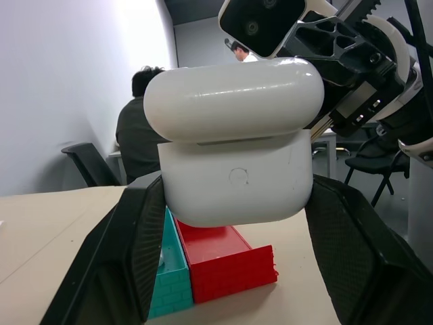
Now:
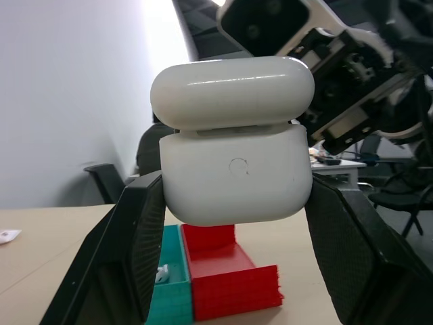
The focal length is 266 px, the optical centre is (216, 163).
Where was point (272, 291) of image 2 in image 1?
[267, 270]
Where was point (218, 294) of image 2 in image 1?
[216, 277]
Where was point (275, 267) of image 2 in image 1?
[270, 247]
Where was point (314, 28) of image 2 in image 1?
[312, 10]
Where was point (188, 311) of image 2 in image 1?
[188, 296]
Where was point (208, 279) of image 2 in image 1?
[206, 264]
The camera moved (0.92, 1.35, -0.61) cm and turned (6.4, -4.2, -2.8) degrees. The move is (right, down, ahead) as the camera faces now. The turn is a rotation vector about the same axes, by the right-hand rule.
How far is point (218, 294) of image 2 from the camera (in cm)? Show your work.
In image 1: (216, 277)
Lens distortion: small
Corrected for the turn = (216, 277) rotated by (-6.4, 4.2, 2.8) degrees = (229, 315)
Shift in y = 315 − 294 = 21 px
Pixels from centre = 315 − 163 = 152 px
Depth = (focal length × move down − pixels from centre × move ahead) / shift = (266 × 1.35 − 152 × (-0.61)) / 21 = (359.1 − (-92.72)) / 21 = 451.82 / 21 = 21.5 cm
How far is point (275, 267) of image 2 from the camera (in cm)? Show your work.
In image 1: (270, 247)
Lens distortion: small
Corrected for the turn = (270, 247) rotated by (-6.4, 4.2, 2.8) degrees = (288, 286)
Shift in y = 286 − 267 = 19 px
Pixels from centre = 286 − 163 = 123 px
Depth = (focal length × move down − pixels from centre × move ahead) / shift = (266 × 1.35 − 123 × (-0.61)) / 19 = (359.1 − (-75.03)) / 19 = 434.13 / 19 = 22.8 cm
